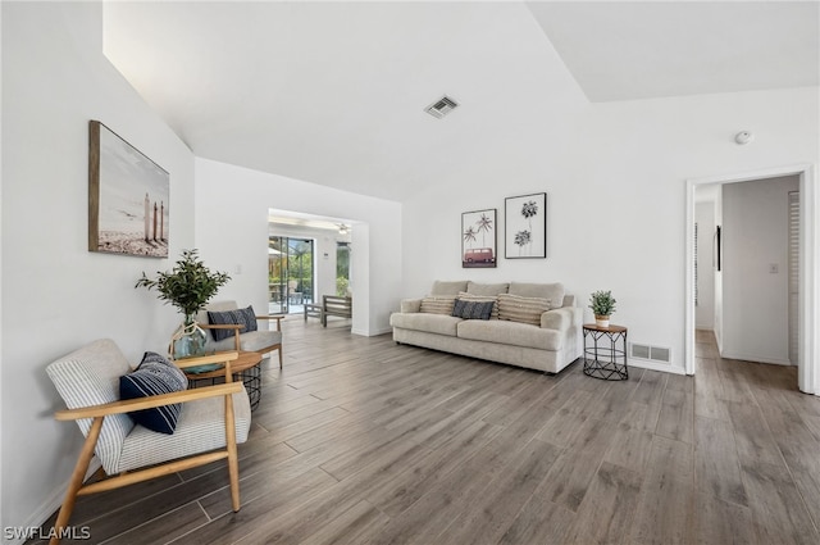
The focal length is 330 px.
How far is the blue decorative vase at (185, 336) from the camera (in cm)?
247.9
